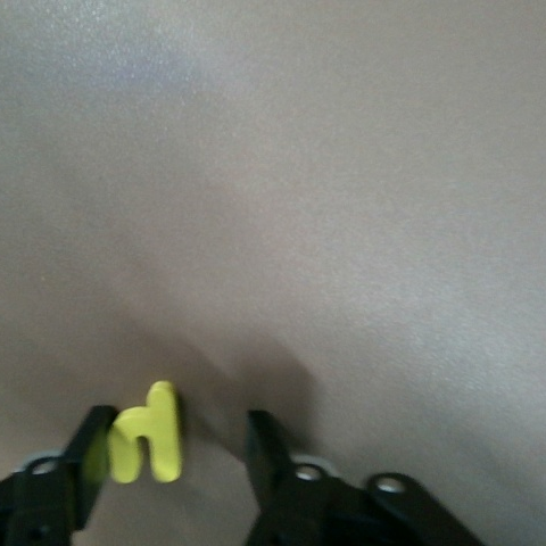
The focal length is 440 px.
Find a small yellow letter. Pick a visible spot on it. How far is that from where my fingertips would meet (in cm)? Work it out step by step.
Where the fingertips would meet: at (180, 444), depth ≈ 16.4 cm
Small yellow letter: at (155, 421), depth ≈ 14.2 cm
Forward = object depth - fingertip depth = 14.2 - 16.4 = -2.2 cm
Right of the fingertips ≈ -0.7 cm
Down from the fingertips ≈ -1.6 cm
Total distance = √(forward² + right² + down²) = √((-2.2)² + (-0.7)² + (-1.6)²) = 2.8 cm
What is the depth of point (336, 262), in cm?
14.0
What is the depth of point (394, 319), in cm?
14.2
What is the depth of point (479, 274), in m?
0.138
